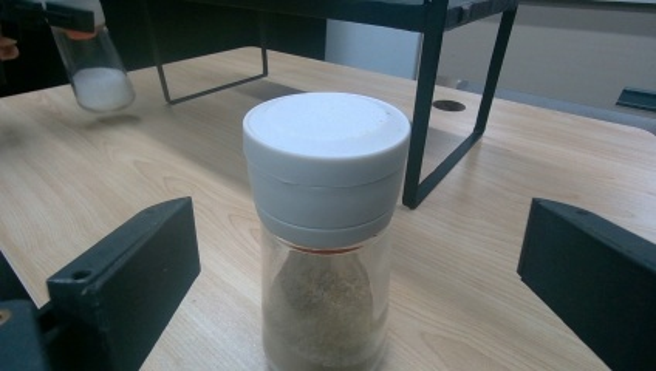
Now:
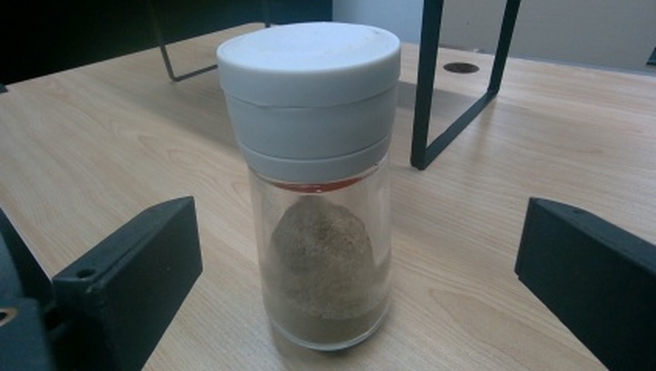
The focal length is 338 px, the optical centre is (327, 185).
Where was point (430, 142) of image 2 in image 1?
[421, 181]
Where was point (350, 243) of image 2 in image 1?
[353, 297]
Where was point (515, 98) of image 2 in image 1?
[499, 139]
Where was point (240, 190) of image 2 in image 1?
[236, 223]
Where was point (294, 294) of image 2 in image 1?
[297, 342]
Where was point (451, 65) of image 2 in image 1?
[439, 102]
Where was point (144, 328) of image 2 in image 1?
on the gripper
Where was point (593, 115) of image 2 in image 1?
[570, 159]
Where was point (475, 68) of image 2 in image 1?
[462, 107]
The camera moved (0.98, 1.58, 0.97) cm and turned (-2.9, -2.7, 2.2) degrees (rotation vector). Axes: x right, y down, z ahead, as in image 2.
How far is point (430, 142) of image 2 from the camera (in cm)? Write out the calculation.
In image 1: (421, 181)
Lens distortion: small
Without the rotation = (421, 181) rotated by (2.9, 2.7, -2.2) degrees = (438, 160)
Parallax in y = 160 - 142 = 18 px
Pixels from centre = 160 - 185 = -25 px
Depth = (focal length * move down - pixels from centre * move ahead) / parallax = (338 * 1.58 - (-25) * 0.97) / 18 = (534.04 - (-24.25)) / 18 = 558.29 / 18 = 31.0 cm
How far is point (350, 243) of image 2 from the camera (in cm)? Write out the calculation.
In image 1: (353, 297)
Lens distortion: small
Without the rotation = (353, 297) rotated by (2.9, 2.7, -2.2) degrees = (372, 277)
Parallax in y = 277 - 243 = 34 px
Pixels from centre = 277 - 185 = 92 px
Depth = (focal length * move down - pixels from centre * move ahead) / parallax = (338 * 1.58 - 92 * 0.97) / 34 = (534.04 - 89.24) / 34 = 444.8 / 34 = 13.1 cm
